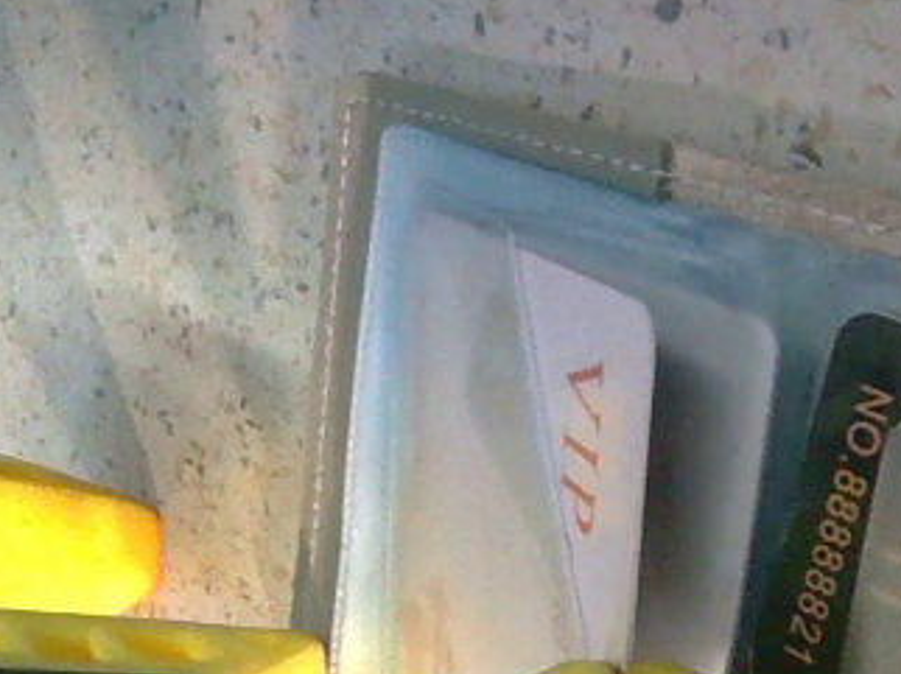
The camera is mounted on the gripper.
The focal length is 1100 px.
If one sentence says the pale VIP card at (589, 331) is not left of centre and another says the pale VIP card at (589, 331) is not right of centre, which sentence is wrong, the first or the second? -> the second
If I tell a helper to swap the pale VIP card at (589, 331) with the dark VIP card at (888, 367), in which direction would they carry the pale VIP card at (589, 331) across the image, right or left? -> right
